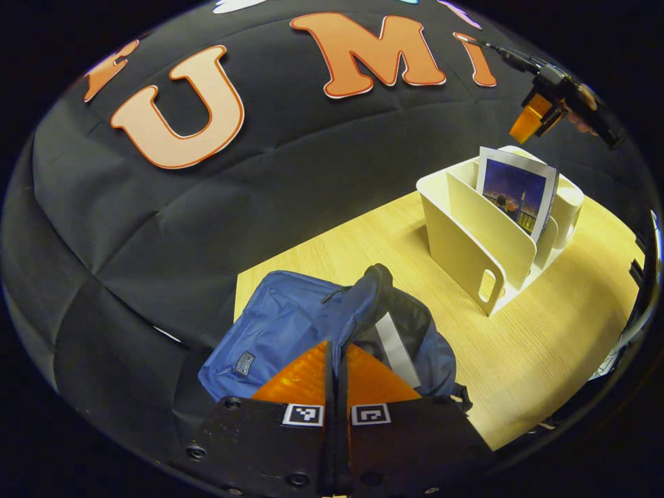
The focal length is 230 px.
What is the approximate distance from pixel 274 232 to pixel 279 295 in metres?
0.249

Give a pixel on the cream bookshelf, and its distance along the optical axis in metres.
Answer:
(464, 236), 0.311 metres

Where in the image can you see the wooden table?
(530, 345)

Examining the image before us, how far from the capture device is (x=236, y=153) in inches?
17.08

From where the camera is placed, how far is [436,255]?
0.455m

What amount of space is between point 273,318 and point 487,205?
46.8cm

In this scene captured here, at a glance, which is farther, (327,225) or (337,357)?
(327,225)

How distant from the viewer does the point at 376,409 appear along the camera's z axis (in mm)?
61

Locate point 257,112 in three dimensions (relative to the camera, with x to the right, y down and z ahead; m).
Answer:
(-0.158, -0.338, 0.374)

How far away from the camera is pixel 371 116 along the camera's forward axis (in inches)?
17.69

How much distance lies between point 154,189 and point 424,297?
0.700 m

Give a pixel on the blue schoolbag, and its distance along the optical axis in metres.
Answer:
[288, 325], 0.373 metres

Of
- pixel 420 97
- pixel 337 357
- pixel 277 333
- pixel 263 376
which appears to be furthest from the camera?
pixel 420 97

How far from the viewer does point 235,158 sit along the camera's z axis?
441mm

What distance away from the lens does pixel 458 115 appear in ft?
1.611

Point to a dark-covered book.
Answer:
(517, 192)

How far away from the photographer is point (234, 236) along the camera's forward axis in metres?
0.568

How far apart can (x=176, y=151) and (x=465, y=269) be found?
67.6 centimetres

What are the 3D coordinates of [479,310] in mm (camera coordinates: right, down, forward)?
(288, 134, 346)

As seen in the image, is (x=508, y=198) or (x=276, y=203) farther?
(x=276, y=203)

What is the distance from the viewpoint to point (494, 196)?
34.4 cm
